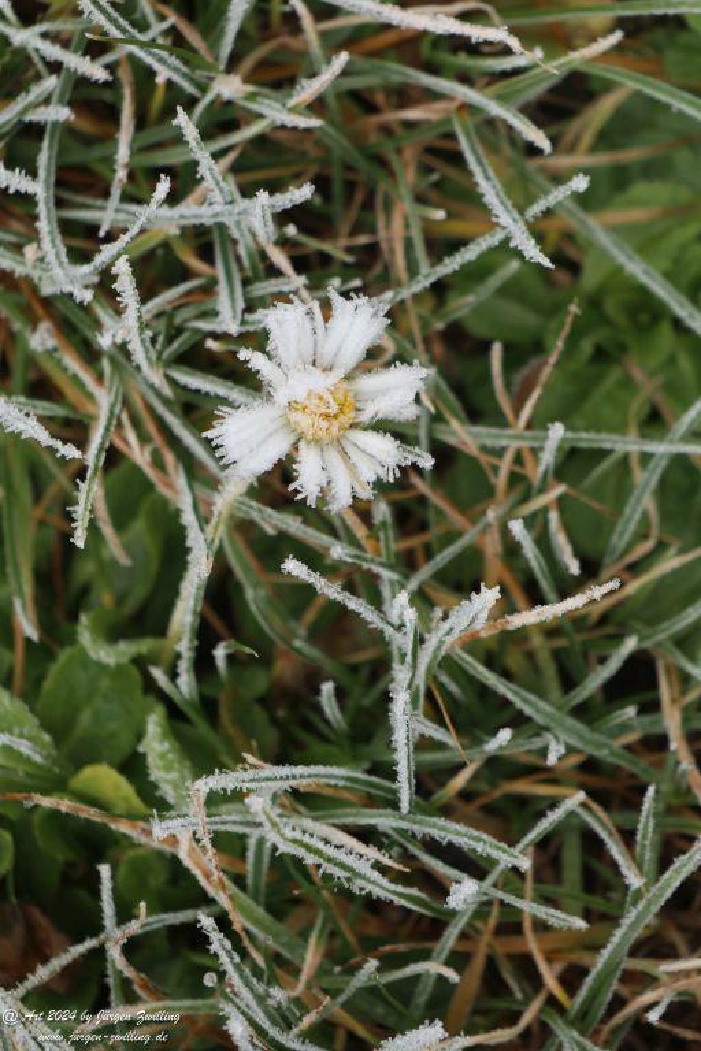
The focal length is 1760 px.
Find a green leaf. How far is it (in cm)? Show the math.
Location: (555, 719)
Endpoints: (451, 654), (653, 779)
Span in pixels = sqrt((653 - 451)^2 + (779 - 654)^2) = 238 px
Physical span: about 2.7 cm
Depth = focal length * physical span / span in pixels = 1760 * 2.7 / 238 = 20.0 cm
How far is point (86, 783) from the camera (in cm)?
19.4
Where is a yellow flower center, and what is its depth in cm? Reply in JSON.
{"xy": [323, 413], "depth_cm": 17.3}
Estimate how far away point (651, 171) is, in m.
0.23
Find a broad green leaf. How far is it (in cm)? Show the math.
Location: (92, 709)
Endpoints: (59, 656), (123, 760)
Span in pixels = sqrt((123 - 59)^2 + (760 - 656)^2) = 122 px
Physical span: about 1.4 cm
Depth = focal length * physical span / span in pixels = 1760 * 1.4 / 122 = 20.2 cm
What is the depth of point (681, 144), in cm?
22.2
